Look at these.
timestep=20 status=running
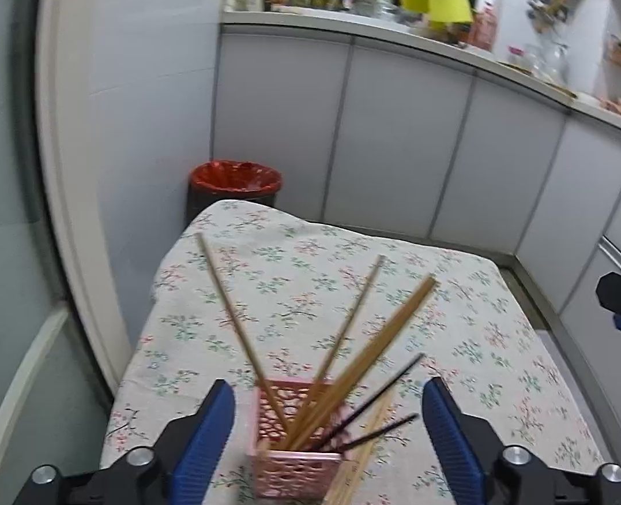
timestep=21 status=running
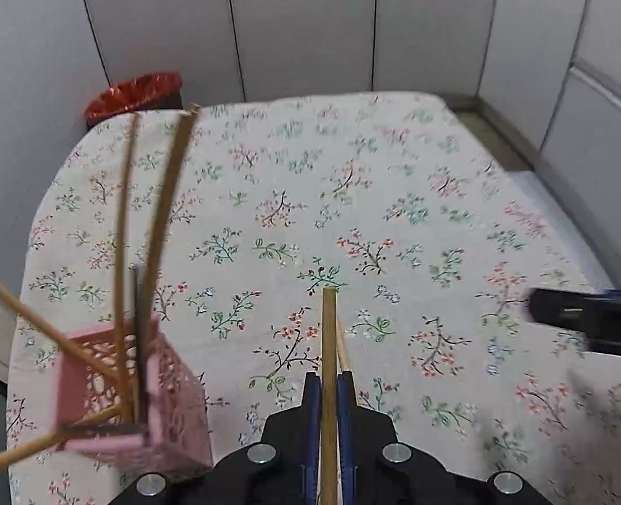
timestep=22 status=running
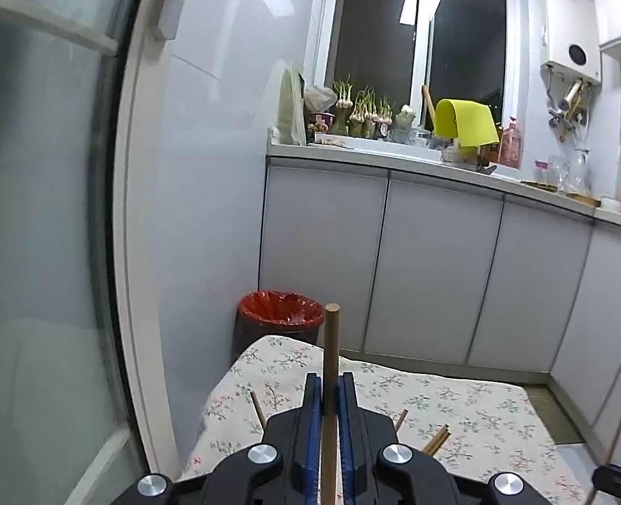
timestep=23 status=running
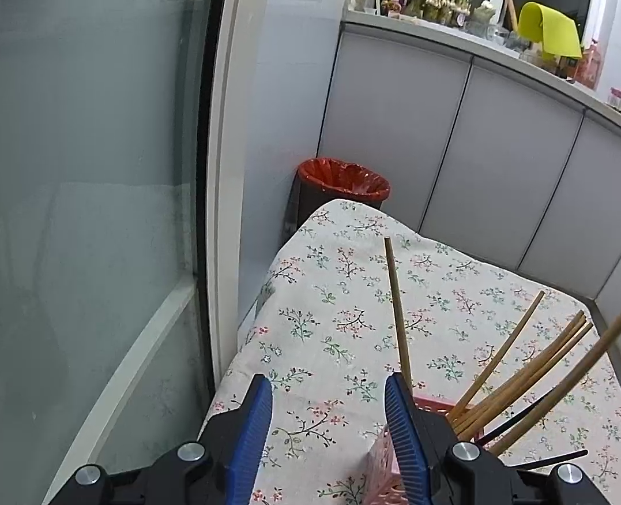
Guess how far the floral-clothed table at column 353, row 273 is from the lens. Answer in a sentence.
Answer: From where the picture was taken, the floral-clothed table at column 353, row 273 is about 53.6 cm away.
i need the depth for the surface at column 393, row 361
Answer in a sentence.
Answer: The estimated depth of the surface at column 393, row 361 from the camera is 40.8 cm.
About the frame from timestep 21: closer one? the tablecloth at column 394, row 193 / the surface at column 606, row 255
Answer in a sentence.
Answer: Of the tablecloth at column 394, row 193 and the surface at column 606, row 255, nearest the camera position is the tablecloth at column 394, row 193.
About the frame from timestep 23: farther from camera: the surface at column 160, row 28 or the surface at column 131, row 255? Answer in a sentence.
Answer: When the surface at column 160, row 28 and the surface at column 131, row 255 are compared by camera distance, the farther is the surface at column 131, row 255.
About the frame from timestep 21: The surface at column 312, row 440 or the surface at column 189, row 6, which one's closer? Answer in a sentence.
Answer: Of the two, the surface at column 189, row 6 and the surface at column 312, row 440, the one nearest the camera is the surface at column 312, row 440.
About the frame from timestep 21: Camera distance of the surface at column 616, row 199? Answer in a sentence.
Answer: Along the camera's viewing axis, the surface at column 616, row 199 is 59.1 cm out.
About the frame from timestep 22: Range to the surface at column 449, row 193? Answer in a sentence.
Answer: The camera sees the surface at column 449, row 193 at a depth of 108.5 cm.
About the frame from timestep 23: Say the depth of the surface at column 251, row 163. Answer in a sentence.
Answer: The range from the camera to the surface at column 251, row 163 is 65.7 cm.
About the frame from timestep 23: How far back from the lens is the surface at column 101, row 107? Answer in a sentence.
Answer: The z-distance from the camera to the surface at column 101, row 107 is 14.3 cm.
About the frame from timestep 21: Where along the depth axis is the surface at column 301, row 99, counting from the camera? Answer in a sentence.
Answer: Seen from the camera, the surface at column 301, row 99 lies at a depth of 53.8 cm.
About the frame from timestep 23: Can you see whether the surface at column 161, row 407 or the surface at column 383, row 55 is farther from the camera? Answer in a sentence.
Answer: Measured from the camera, the farther of the surface at column 161, row 407 and the surface at column 383, row 55 is the surface at column 383, row 55.
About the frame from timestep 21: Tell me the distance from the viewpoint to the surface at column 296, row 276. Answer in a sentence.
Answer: From the lens, the surface at column 296, row 276 is about 32.0 cm away.
